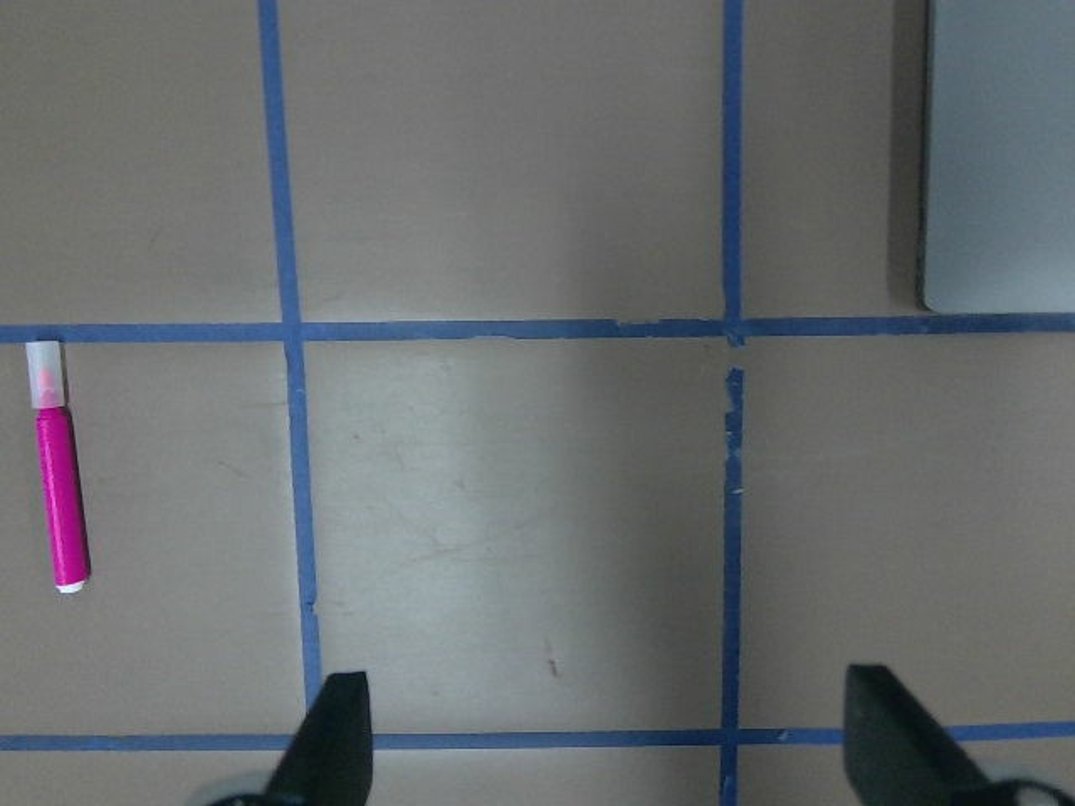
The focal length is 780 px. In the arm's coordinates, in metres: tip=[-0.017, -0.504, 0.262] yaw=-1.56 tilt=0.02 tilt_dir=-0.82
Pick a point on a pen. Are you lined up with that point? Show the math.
Pen: pixel (42, 353)
Spot straight below the gripper: (560, 460)
Error right in the image: about -0.277 m
Error up in the image: about 0.066 m
Image right, in the arm's axes = (cos(yaw), sin(yaw)) = (cos(-1.56), sin(-1.56)) = (0.011, -1.000)
Image up, in the arm's axes = (-sin(yaw), cos(yaw)) = (1.000, 0.011)
Move = error right * image right + error up * image up = -0.277 * (0.011, -1.000) + 0.066 * (1.000, 0.011) = (0.063, 0.278) m
New position = tip + move = (-0.017, -0.504) + (0.063, 0.278) = (0.046, -0.226) m
Length of the move = sqrt(0.063^2 + 0.278^2) = 0.285 m
Lined up (within 0.02 m)? 0.285 >= 0.02, so no
